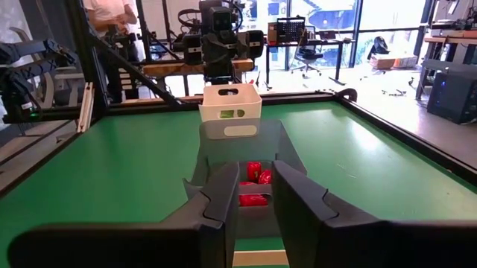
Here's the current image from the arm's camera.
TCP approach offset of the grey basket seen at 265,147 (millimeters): 303
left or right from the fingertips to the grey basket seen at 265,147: right
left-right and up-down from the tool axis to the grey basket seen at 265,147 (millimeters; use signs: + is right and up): [38, -122]
